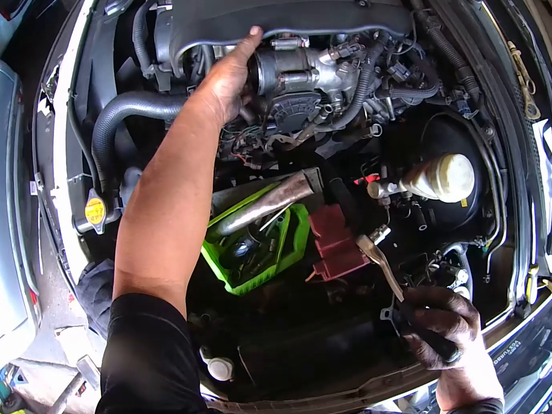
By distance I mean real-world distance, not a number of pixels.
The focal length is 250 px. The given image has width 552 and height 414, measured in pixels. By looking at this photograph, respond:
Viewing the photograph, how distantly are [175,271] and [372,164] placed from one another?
1.656ft

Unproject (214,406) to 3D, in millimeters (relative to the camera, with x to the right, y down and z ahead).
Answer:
(-133, 360, 334)

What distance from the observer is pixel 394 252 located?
0.538 m

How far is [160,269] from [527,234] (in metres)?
0.562

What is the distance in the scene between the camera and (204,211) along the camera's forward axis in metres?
0.287

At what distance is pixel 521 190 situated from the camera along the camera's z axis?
0.832 ft

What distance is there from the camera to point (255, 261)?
51.5 cm

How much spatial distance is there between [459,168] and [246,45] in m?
0.353

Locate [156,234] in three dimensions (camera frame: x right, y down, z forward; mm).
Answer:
(-119, 25, 221)

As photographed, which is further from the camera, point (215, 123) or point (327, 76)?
point (327, 76)

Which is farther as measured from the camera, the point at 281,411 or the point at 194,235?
the point at 281,411

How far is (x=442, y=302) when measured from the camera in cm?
18.4

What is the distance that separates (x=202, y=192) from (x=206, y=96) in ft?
0.384

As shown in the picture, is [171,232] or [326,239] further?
[326,239]

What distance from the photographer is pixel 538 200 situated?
0.242m

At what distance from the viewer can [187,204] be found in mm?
253

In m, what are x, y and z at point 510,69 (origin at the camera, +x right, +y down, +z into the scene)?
(0.382, -0.248, 0.221)

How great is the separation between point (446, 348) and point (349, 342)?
7.25 inches

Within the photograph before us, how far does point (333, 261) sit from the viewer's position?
0.322 m

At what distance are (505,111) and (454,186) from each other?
17.1 cm

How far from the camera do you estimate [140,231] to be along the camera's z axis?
0.213 metres
